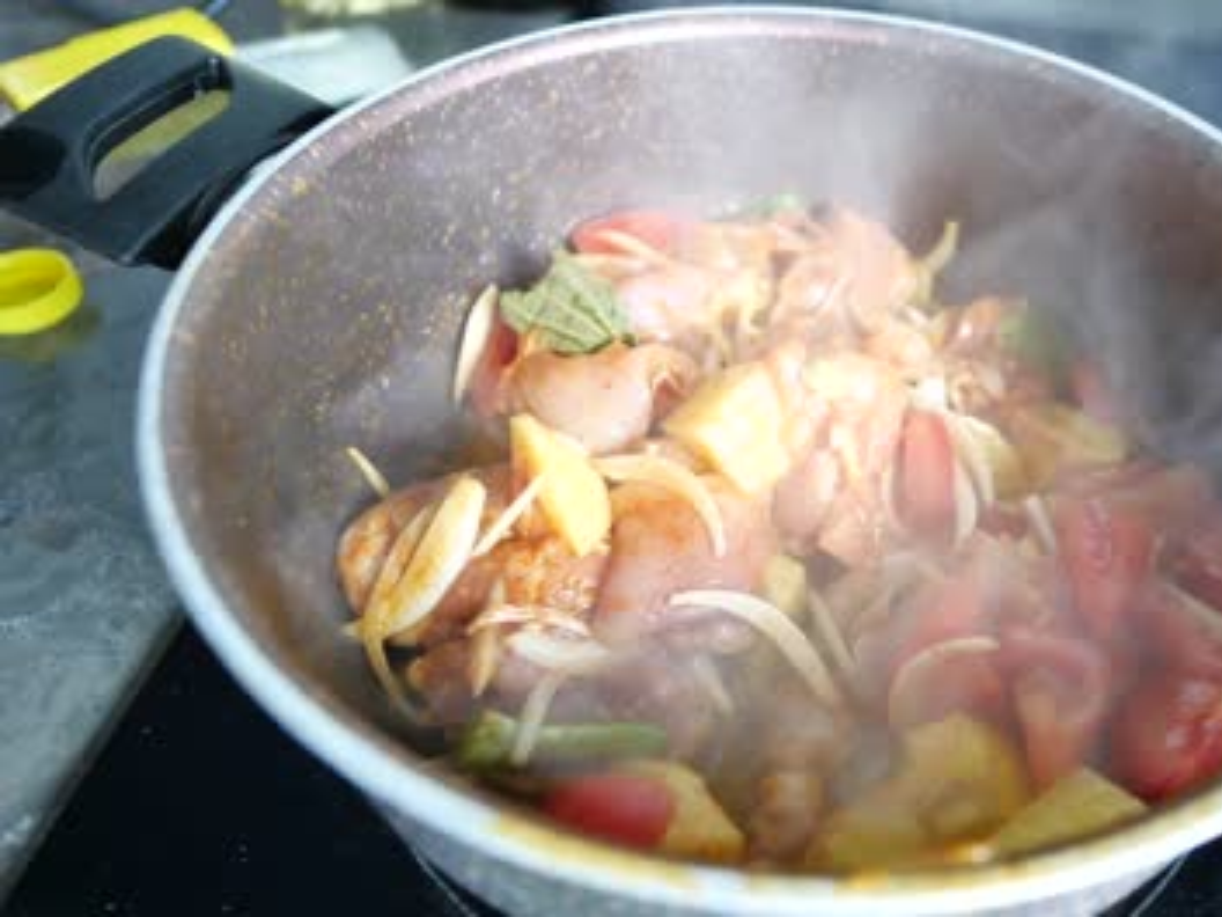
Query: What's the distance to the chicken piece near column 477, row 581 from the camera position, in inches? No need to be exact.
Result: 15
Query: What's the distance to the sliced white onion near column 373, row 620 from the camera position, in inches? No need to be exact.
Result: 14
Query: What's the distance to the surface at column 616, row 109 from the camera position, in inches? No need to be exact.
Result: 17
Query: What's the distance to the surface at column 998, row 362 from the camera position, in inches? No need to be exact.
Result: 17
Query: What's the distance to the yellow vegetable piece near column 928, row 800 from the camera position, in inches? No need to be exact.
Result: 13
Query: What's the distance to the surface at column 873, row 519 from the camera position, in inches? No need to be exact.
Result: 16
